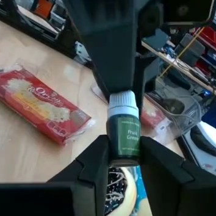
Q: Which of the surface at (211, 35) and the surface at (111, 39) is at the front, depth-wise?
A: surface at (111, 39)
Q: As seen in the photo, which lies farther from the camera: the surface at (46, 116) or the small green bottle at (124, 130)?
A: surface at (46, 116)
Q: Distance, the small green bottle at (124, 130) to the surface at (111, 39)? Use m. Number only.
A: 0.047
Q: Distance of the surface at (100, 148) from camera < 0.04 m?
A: no
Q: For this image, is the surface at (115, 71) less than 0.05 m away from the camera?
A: no
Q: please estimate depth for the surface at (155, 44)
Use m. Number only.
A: 2.047
